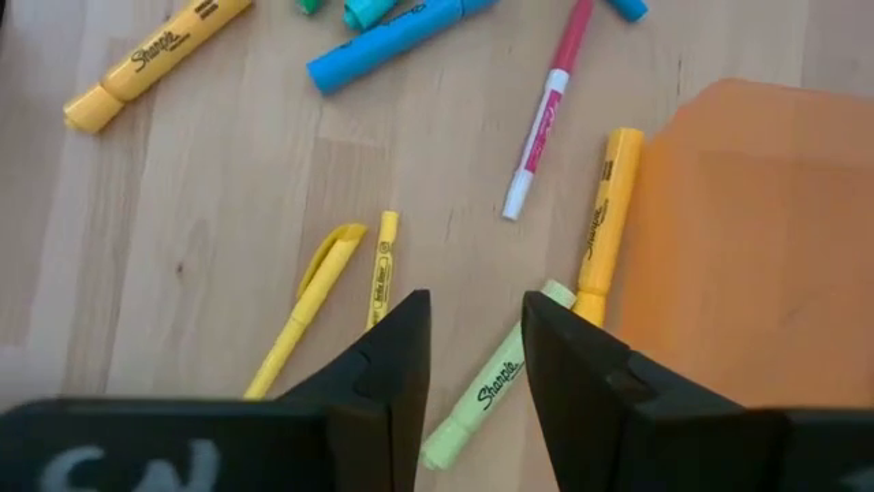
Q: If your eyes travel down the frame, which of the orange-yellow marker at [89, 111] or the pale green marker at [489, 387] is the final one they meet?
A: the pale green marker
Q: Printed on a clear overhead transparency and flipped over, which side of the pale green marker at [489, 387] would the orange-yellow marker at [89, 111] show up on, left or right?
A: right
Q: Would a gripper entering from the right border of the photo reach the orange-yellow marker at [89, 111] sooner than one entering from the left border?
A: no
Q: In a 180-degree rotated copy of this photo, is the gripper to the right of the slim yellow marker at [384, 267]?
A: no
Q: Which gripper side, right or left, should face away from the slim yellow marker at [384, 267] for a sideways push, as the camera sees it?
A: right
